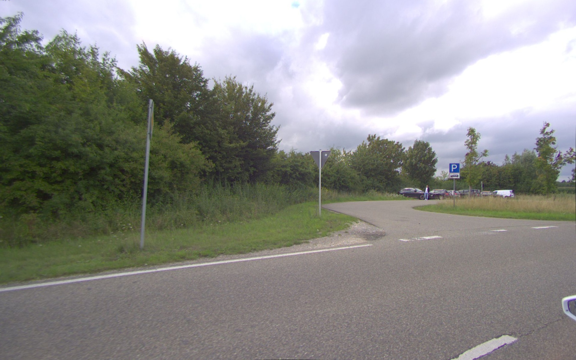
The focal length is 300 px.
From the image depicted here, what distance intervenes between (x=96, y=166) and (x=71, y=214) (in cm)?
186

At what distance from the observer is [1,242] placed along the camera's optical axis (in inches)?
271

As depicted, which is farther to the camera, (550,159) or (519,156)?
(519,156)

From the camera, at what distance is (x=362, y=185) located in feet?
136

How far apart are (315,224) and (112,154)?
673 cm

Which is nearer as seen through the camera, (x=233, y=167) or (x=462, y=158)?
(x=233, y=167)

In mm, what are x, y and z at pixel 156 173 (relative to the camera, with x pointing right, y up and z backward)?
(-4551, 281, -10065)

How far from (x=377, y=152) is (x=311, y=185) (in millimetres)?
20741

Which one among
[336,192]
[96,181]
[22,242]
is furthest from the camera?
[336,192]

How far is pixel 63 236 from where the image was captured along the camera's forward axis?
7.53 metres

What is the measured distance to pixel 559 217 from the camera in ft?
43.1

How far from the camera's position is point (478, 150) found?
2169cm

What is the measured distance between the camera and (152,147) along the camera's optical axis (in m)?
11.0

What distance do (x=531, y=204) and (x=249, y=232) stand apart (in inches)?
688

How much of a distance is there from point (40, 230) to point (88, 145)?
2.64m

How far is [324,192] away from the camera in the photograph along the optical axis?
99.8 ft

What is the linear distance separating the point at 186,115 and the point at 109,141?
18.0 feet

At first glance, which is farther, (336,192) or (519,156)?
(519,156)

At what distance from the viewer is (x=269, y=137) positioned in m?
18.7

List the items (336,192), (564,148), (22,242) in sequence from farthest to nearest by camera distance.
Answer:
1. (336,192)
2. (564,148)
3. (22,242)

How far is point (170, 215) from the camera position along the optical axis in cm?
974

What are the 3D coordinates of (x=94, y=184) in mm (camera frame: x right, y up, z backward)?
(-6309, -56, -9540)

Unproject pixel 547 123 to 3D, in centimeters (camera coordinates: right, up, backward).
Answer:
(1979, 436, -2273)
